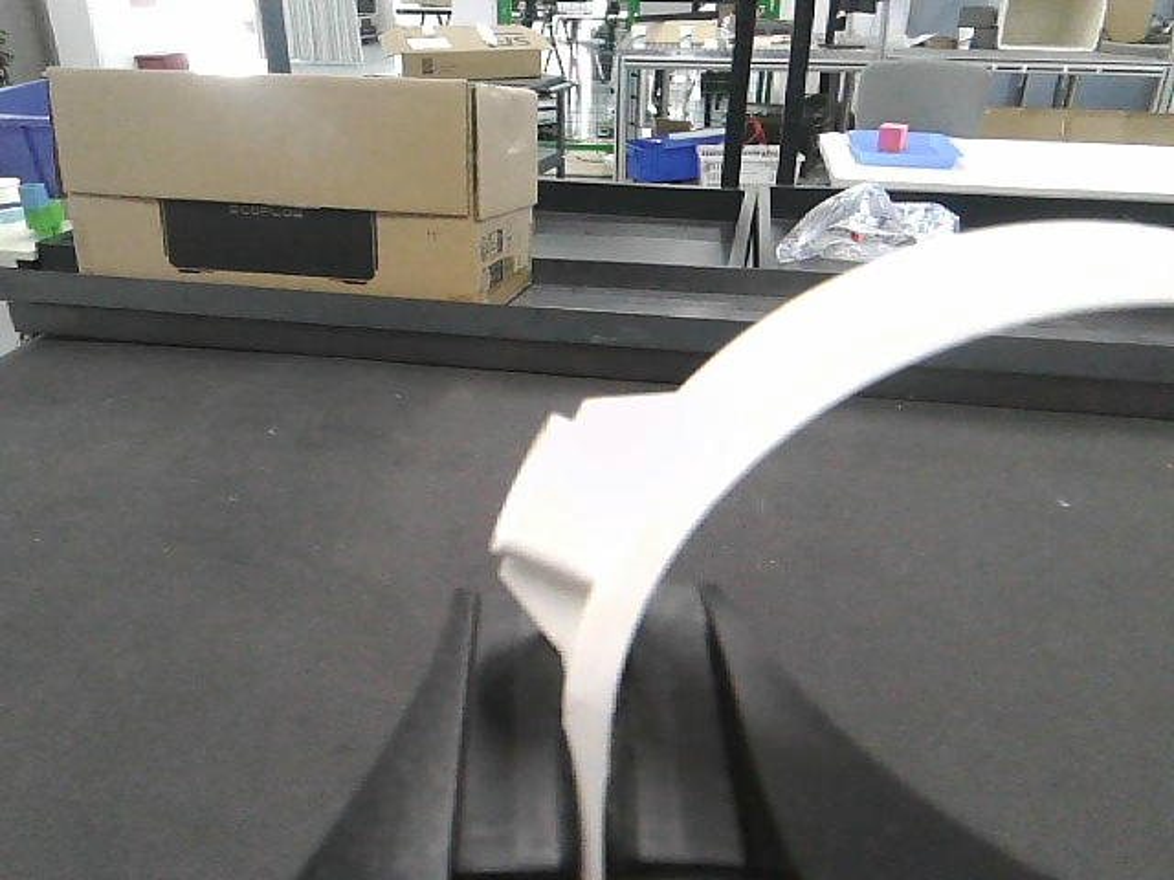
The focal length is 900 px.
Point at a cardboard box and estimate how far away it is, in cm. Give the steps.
Location: (266, 182)
Endpoints: (61, 166), (535, 196)
Size in pixels = √((535 - 61)² + (196 - 166)²) = 475 px
True size ≈ 51.5 cm
Depth = focal length · true size / size in pixels = 900 · 51.5 / 475 = 97.6 cm
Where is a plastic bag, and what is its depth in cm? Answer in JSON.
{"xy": [853, 228], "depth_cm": 155.9}
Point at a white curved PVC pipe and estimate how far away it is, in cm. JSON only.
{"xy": [617, 484], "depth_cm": 10.0}
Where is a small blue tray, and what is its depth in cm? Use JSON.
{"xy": [927, 147], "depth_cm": 211.9}
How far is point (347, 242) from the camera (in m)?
0.96
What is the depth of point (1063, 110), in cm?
315.3
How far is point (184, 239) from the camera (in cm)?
98.8
